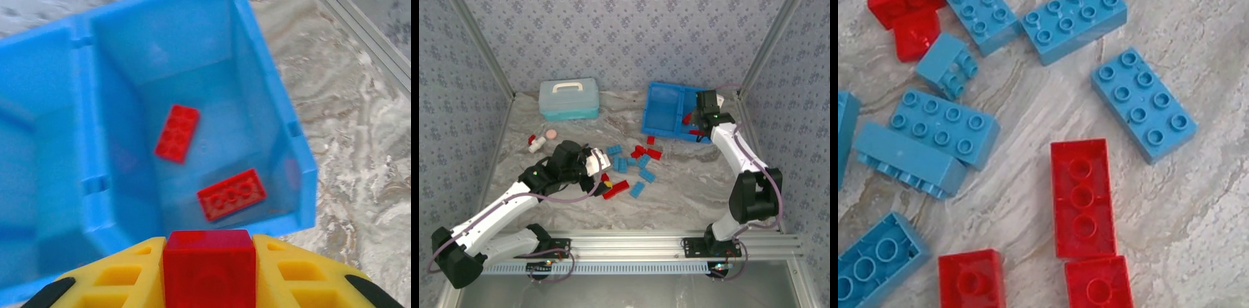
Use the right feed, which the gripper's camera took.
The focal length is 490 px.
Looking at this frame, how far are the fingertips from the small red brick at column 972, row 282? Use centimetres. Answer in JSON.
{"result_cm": 18.4}
